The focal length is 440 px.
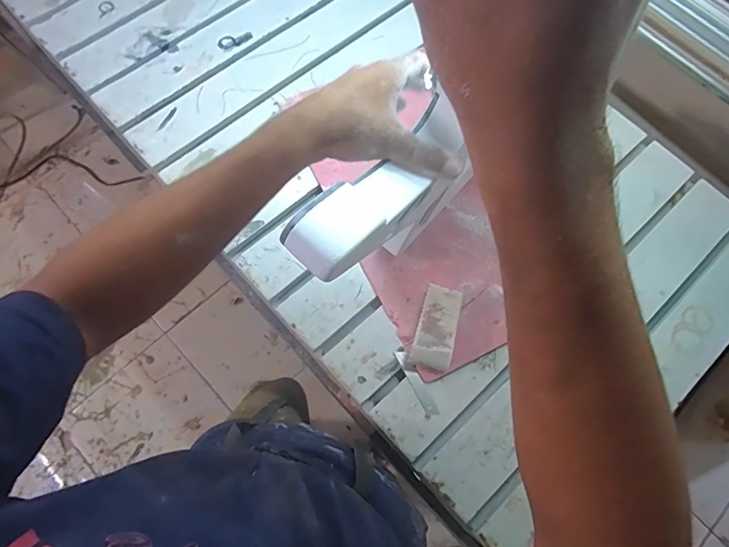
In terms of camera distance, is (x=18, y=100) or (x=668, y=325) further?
(x=18, y=100)

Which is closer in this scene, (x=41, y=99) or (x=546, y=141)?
(x=546, y=141)

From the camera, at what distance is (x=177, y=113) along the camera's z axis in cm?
78.8

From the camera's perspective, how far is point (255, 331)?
57.84 inches

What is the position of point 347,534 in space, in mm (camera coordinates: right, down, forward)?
(-14, 212, 353)

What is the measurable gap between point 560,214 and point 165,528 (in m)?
0.344

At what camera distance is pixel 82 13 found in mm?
856

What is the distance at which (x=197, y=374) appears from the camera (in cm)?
140.8

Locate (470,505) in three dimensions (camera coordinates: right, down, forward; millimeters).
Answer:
(141, 309, 579)

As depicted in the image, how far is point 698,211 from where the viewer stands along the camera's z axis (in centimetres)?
73.8

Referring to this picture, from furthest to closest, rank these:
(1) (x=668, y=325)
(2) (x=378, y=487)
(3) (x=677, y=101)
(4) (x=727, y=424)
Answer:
(4) (x=727, y=424), (3) (x=677, y=101), (1) (x=668, y=325), (2) (x=378, y=487)

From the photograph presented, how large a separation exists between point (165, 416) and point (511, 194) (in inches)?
56.84

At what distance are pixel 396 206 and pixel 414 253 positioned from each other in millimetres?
358

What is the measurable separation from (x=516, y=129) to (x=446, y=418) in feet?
1.757

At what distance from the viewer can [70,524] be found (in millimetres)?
279

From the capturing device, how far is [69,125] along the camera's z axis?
5.590 ft

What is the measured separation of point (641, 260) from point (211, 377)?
3.986 ft

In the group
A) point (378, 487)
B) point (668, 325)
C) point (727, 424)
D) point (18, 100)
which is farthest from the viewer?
point (18, 100)

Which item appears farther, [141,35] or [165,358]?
[165,358]

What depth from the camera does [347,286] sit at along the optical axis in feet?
2.249

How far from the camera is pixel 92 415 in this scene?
4.440 feet

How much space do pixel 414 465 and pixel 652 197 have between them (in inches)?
23.46

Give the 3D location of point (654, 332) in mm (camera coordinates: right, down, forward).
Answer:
(445, 91, 668)
